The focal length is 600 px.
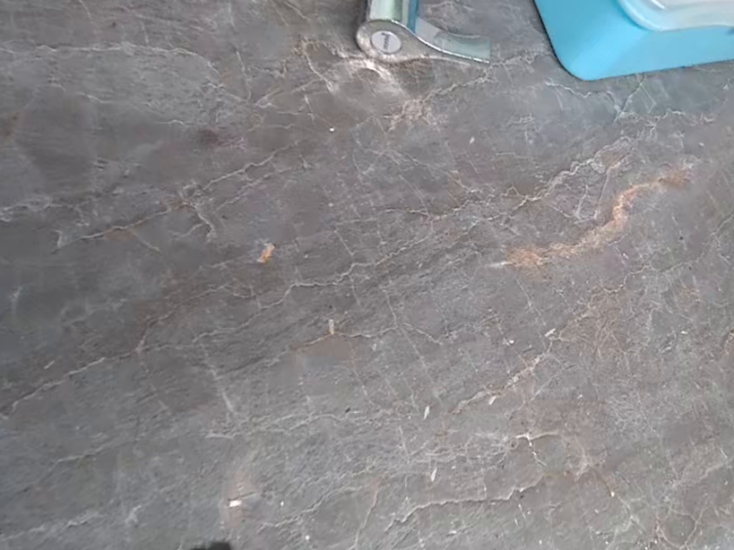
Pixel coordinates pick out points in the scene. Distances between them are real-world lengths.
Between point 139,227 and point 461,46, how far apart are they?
16.3 centimetres

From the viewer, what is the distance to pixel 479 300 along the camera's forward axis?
0.292 meters

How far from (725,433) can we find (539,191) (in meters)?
0.172

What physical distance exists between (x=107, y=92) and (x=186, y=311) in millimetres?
88

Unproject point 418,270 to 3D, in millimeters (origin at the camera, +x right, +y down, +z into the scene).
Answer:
(27, -3, 286)

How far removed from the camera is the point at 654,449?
11.78 inches

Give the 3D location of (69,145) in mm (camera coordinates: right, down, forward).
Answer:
(-106, -46, 258)

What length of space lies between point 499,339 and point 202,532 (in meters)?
0.142

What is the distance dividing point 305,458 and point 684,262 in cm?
24.9

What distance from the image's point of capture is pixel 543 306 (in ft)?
0.989

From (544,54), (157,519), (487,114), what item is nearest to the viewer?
(157,519)

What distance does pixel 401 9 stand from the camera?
11.38 inches

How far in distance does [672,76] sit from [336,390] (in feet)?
1.028

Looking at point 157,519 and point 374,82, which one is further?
point 374,82

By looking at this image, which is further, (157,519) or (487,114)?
(487,114)

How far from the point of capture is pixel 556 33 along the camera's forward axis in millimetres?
341

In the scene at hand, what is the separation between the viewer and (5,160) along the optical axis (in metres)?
0.251

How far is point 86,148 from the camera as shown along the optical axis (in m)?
0.259

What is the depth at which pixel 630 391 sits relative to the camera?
0.999 feet

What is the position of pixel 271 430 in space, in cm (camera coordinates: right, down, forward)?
(-3.3, 5.5, 25.0)

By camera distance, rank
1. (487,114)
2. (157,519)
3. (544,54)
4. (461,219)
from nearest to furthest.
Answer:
(157,519) < (461,219) < (487,114) < (544,54)

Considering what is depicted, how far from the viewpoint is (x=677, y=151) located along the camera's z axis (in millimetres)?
367
